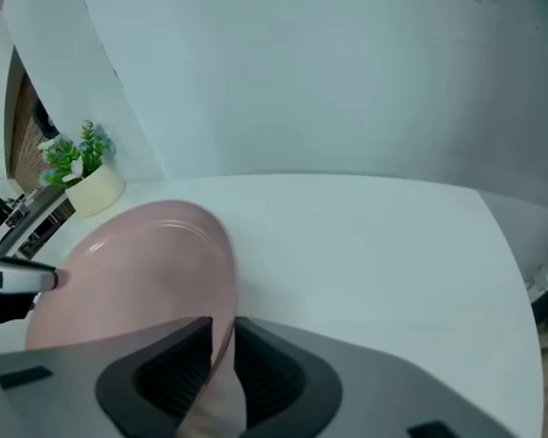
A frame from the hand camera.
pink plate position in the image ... 137,266
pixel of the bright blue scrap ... not visible
